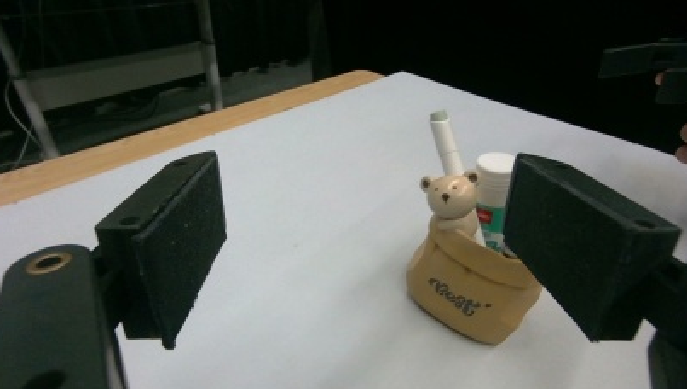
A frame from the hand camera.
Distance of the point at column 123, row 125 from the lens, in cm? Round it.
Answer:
~179 cm
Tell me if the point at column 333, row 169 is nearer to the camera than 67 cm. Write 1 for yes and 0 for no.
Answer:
1
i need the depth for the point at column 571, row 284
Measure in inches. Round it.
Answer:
~3 in
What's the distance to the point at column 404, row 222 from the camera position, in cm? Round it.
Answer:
~34 cm
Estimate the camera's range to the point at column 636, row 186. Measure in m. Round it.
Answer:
~0.41 m
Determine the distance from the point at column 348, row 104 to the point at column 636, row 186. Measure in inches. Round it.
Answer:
~14 in
